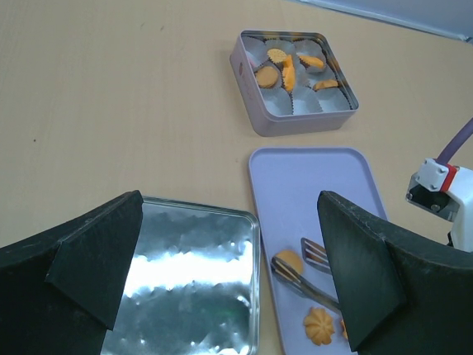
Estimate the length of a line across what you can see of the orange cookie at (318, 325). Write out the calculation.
Physical size ≈ 3.8 cm
Opposite edges: (304, 328), (333, 324)
Apparent size = √((333 − 304)² + (328 − 324)²) = 29 px
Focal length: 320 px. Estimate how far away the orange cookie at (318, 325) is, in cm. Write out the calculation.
Distance = focal length × physical size ÷ apparent size = 320 × 3.8 ÷ 29 = 41.9 cm
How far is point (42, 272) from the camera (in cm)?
7.6
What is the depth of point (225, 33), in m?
0.609
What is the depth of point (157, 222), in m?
0.411
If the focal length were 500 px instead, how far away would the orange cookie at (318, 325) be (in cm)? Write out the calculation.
Distance = focal length × physical size ÷ apparent size = 500 × 3.8 ÷ 29 = 65.5 cm
